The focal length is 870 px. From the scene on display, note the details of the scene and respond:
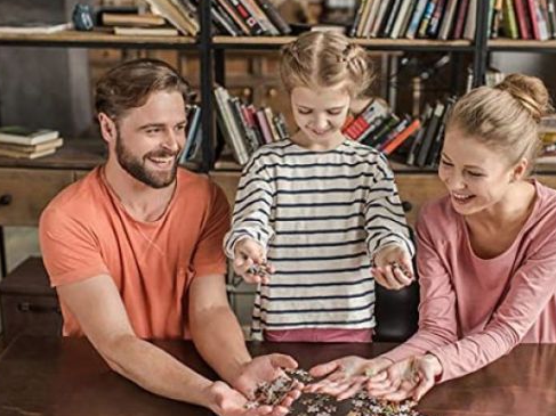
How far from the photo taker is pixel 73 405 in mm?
1583

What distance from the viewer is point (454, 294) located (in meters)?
1.91

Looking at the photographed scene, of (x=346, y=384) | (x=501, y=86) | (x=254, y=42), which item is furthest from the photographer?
(x=254, y=42)

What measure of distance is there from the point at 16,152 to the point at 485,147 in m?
1.92

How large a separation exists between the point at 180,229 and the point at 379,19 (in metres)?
1.28

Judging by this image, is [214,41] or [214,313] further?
[214,41]

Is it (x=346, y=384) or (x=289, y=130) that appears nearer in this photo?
(x=346, y=384)

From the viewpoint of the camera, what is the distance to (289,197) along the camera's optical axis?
1982 millimetres

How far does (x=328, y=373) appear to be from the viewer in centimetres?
165

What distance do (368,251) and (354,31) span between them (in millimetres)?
1219

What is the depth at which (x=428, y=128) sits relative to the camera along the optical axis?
2.99 metres

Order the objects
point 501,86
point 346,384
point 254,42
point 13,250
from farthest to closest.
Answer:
point 13,250 → point 254,42 → point 501,86 → point 346,384

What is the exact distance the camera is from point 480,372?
1.69 m

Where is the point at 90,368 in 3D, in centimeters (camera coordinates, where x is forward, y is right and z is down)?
(173, -37, 32)

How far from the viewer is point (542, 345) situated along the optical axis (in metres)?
1.81

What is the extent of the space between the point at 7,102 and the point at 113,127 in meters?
5.40

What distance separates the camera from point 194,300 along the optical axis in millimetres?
1953

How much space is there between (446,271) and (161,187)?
66cm

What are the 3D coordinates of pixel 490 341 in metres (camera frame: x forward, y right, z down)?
(1.72, 0.42, 0.27)

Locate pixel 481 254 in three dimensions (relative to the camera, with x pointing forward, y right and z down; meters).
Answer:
(1.92, 0.45, 0.10)

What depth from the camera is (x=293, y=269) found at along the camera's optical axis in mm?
1998

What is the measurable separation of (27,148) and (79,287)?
141 cm

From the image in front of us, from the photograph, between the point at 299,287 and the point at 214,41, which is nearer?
the point at 299,287
